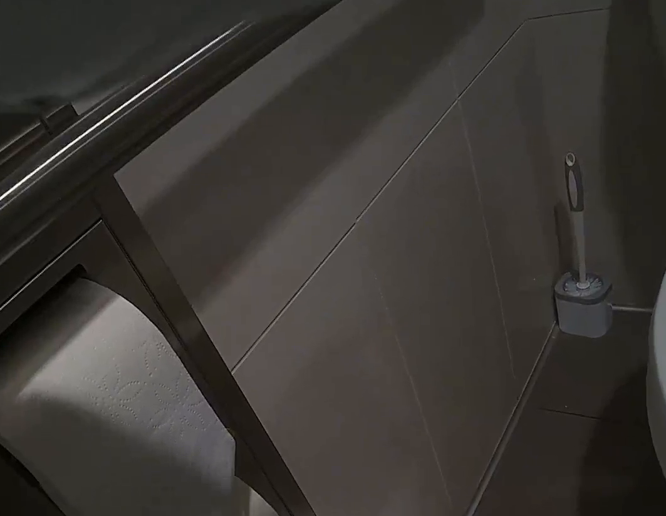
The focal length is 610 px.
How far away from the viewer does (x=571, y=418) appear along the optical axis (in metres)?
1.129

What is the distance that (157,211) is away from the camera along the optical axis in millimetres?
472

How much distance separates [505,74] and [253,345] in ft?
2.246

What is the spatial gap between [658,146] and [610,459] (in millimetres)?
544

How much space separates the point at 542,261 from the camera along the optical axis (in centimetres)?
123.4

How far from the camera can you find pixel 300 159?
61.3 centimetres

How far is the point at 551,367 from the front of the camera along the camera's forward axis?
4.115ft

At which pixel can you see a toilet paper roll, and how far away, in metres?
(123, 444), 0.372 metres

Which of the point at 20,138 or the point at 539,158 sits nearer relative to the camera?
the point at 20,138

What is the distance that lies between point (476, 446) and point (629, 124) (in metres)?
0.611

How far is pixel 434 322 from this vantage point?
867mm

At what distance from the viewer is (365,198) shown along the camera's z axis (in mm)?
707

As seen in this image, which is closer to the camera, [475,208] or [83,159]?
[83,159]

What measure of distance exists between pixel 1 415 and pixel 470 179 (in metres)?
0.752

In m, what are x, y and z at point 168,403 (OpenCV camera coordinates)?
(-0.112, 0.096, 0.403)

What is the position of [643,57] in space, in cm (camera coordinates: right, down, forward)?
(49.7, -33.1, 101.4)

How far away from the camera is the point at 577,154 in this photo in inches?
46.09

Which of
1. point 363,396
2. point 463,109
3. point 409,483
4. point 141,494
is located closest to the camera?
point 141,494
